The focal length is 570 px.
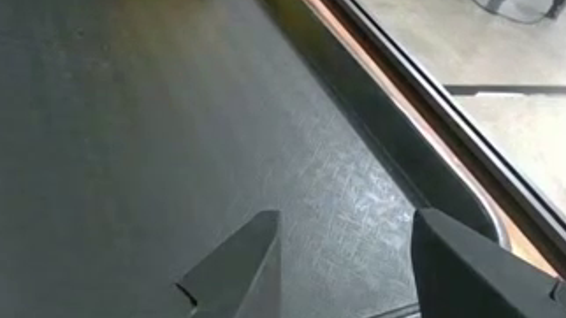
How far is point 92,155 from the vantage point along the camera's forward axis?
0.29 metres

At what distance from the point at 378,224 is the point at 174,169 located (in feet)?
0.38

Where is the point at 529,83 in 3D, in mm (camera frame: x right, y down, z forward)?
(1118, -342, 2530)

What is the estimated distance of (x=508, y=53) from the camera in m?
2.73

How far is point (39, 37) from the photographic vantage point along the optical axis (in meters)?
0.36

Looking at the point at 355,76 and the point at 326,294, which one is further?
the point at 355,76

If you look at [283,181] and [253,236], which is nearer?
[253,236]

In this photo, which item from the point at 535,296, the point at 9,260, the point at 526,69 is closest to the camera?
the point at 535,296

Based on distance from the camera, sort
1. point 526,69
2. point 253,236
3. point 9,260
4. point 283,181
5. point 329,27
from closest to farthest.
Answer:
point 253,236
point 9,260
point 283,181
point 329,27
point 526,69

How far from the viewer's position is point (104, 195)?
0.915 feet

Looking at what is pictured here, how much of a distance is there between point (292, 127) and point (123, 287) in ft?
0.52

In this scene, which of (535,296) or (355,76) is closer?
(535,296)

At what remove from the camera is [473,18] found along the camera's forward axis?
2.95m

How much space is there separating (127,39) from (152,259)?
0.18 metres

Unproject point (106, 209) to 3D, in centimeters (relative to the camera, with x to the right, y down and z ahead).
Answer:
(-8.3, 2.4, 27.3)

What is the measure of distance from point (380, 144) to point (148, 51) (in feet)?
0.55

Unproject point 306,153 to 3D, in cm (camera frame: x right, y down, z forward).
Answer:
(1.5, -0.3, 34.7)

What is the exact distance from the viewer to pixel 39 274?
0.24 m

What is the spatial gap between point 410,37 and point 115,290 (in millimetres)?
2451

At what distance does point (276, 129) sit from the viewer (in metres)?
0.36

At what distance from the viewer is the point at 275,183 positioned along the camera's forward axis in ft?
1.05

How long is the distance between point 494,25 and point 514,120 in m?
0.93

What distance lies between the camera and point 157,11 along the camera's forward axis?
42.5 cm
